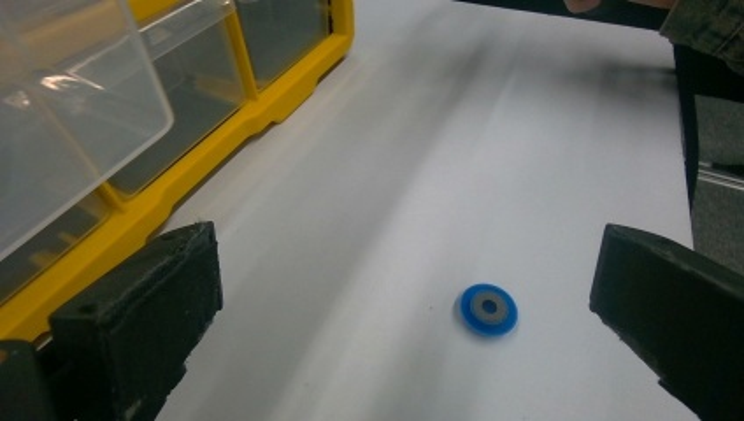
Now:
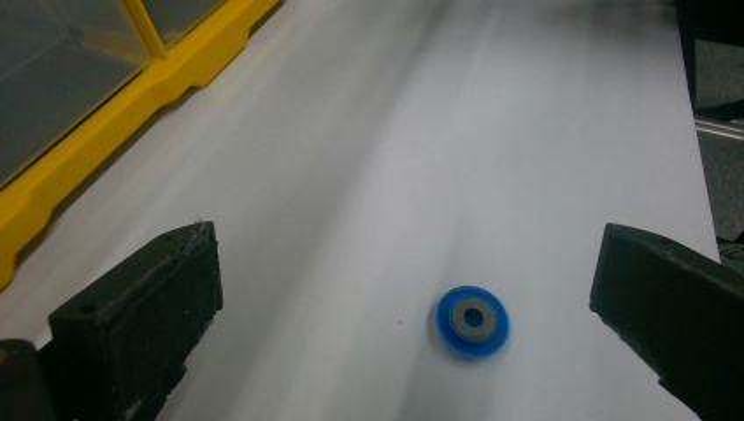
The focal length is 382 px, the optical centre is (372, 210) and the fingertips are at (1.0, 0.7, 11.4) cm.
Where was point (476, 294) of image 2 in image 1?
[491, 290]
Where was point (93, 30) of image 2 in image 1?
[204, 77]
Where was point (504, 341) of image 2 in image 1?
[513, 326]
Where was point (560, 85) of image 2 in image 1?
[569, 134]
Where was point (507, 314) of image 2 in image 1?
[516, 306]
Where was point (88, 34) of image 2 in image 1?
[200, 80]
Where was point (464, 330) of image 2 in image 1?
[481, 315]
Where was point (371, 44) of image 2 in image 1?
[413, 94]
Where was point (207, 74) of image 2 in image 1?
[284, 113]
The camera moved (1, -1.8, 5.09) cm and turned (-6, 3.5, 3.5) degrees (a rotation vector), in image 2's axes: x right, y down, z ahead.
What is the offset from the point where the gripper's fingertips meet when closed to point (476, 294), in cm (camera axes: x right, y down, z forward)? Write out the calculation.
In image 1: (491, 290)
Lens distortion: small
Corrected for the turn = (491, 290) rotated by (6, -3.5, -3.5) degrees = (468, 242)
Parallax in y = 242 - 294 = -52 px
Pixels from centre = 242 - 210 = 32 px
Depth = (focal length · move down - pixels from centre · move ahead) / parallax = (382 · (-1.8) - 32 · 5.09) / (-52) = (-687.6 - 162.88) / (-52) = -850.48 / (-52) = 16.4 cm
Right of the camera = (x - centre x) · depth / focal length = (476 - 372) · 16.4 / 382 = 4.5 cm
Down from the camera = (y - centre y) · depth / focal length = (294 - 210) · 16.4 / 382 = 3.6 cm
From the fingertips = (right, down, depth) - fingertips = (4.5, 3.6, 16.4) - (1.0, 0.7, 11.4) = (3.5, 2.9, 5.0) cm
Would the fingertips close on that exact spot? no
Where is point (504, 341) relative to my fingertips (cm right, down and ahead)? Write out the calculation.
In image 1: (513, 326)
Lens distortion: small
Corrected for the turn = (513, 326) rotated by (6, -3.5, -3.5) degrees = (489, 274)
Parallax in y = 274 - 341 = -67 px
Pixels from centre = 274 - 210 = 64 px
Depth = (focal length · move down - pixels from centre · move ahead) / parallax = (382 · (-1.8) - 64 · 5.09) / (-67) = (-687.6 - 325.76) / (-67) = -1013.36 / (-67) = 15.1 cm
Right of the camera = (x - centre x) · depth / focal length = (504 - 372) · 15.1 / 382 = 5.2 cm
Down from the camera = (y - centre y) · depth / focal length = (341 - 210) · 15.1 / 382 = 5.2 cm
From the fingertips = (right, down, depth) - fingertips = (5.2, 5.2, 15.1) - (1.0, 0.7, 11.4) = (4.2, 4.5, 3.7) cm
Would the fingertips close on that exact spot? no
